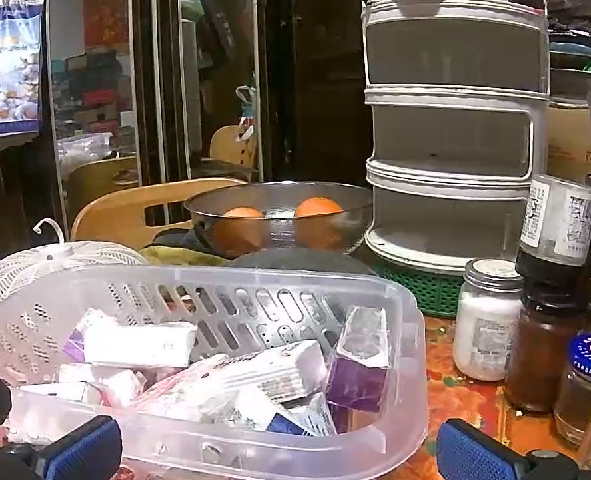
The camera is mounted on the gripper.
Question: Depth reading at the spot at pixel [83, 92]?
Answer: around 1064 mm

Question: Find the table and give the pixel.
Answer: [460, 392]

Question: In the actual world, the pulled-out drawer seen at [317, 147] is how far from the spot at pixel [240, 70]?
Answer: not in this picture

